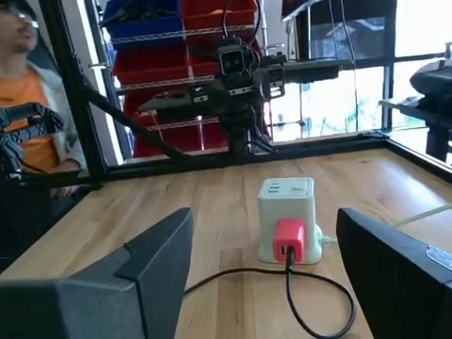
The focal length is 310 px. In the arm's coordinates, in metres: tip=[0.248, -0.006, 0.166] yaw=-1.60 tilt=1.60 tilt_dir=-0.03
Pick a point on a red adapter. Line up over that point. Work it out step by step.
Red adapter: pixel (287, 238)
Going straight down, the gripper lands: below the picture
Offset right in the picture ~ 0.023 m
Offset up in the picture ~ 0.190 m
Picture right, in the arm's axes = (cos(yaw), sin(yaw)) = (cos(-1.60), sin(-1.60)) = (-0.029, -1.000)
Picture up, in the arm's axes = (-sin(yaw), cos(yaw)) = (1.000, -0.029)
Move = offset right * picture right + offset up * picture up = 0.023 * (-0.029, -1.000) + 0.190 * (1.000, -0.029) = (0.189, -0.029) m
Goal = tip + move = (0.248, -0.006) + (0.189, -0.029) = (0.437, -0.035) m
Length of the move = sqrt(0.189**2 + (-0.029)**2) = 0.191 m
Lined up before the move (within 0.02 m)? 0.191 >= 0.02, so no
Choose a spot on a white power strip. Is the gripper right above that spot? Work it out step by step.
White power strip: pixel (285, 196)
Going straight down, the gripper lands: below the picture
Offset right in the picture ~ 0.029 m
Offset up in the picture ~ 0.234 m
Picture right, in the arm's axes = (cos(yaw), sin(yaw)) = (cos(-1.60), sin(-1.60)) = (-0.029, -1.000)
Picture up, in the arm's axes = (-sin(yaw), cos(yaw)) = (1.000, -0.029)
Move = offset right * picture right + offset up * picture up = 0.029 * (-0.029, -1.000) + 0.234 * (1.000, -0.029) = (0.233, -0.036) m
Goal = tip + move = (0.248, -0.006) + (0.233, -0.036) = (0.481, -0.042) m
Length of the move = sqrt(0.233**2 + (-0.036)**2) = 0.236 m
Lined up (within 0.02 m)? 0.236 >= 0.02, so no
